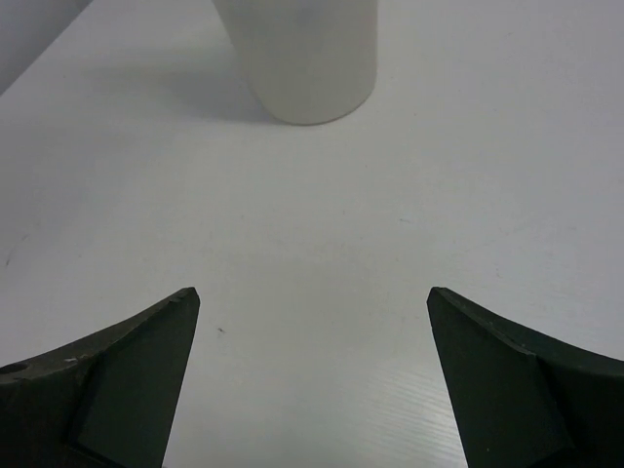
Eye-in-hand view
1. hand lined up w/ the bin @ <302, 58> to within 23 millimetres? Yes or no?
no
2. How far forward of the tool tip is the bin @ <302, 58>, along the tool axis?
313 millimetres
